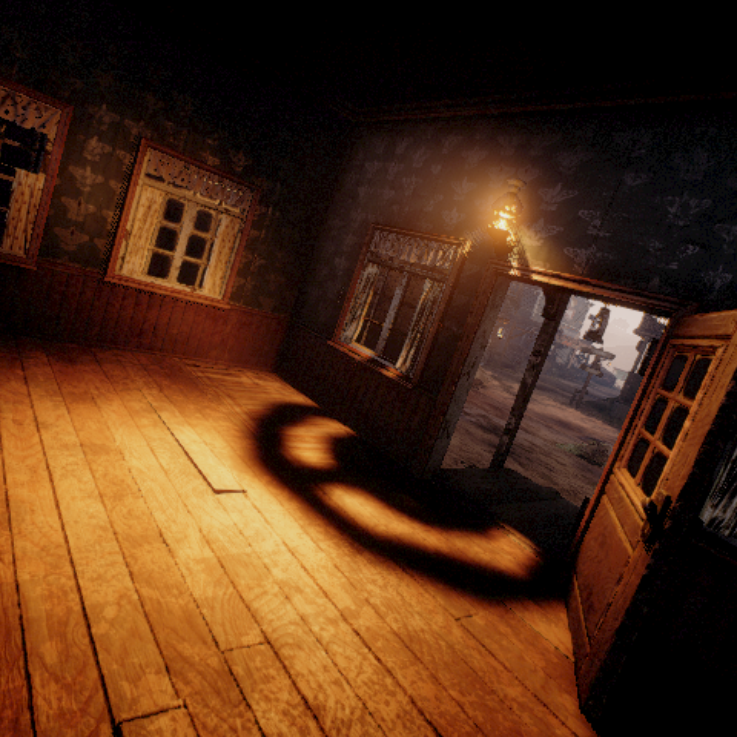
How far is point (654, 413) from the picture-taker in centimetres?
371

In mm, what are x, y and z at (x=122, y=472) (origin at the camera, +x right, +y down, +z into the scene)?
(-1680, 698, 3256)

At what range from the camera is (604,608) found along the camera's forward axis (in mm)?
2962

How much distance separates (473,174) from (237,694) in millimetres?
4920

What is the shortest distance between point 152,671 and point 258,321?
5.28 metres

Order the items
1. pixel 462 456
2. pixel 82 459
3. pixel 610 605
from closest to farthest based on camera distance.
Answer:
1. pixel 610 605
2. pixel 82 459
3. pixel 462 456

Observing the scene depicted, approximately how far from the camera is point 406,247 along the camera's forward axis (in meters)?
5.69

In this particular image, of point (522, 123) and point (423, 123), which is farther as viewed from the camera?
point (423, 123)

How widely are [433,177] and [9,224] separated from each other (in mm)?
4543

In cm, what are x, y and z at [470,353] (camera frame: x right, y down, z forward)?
(100, -16, 499)

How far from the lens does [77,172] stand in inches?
191

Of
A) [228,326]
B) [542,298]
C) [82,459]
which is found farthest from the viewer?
[542,298]

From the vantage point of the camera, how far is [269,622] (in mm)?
2482

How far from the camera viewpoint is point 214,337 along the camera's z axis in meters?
6.50

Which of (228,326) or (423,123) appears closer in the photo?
(423,123)

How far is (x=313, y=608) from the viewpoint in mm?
2705

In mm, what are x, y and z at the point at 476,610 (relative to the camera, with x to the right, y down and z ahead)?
(667, 1517, 3280)

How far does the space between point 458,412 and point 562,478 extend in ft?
24.1

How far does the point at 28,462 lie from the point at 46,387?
1347 mm

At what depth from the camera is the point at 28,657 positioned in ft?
6.00

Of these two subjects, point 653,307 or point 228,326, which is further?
point 228,326

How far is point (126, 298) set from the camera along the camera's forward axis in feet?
18.4

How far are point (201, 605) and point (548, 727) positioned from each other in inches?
69.6
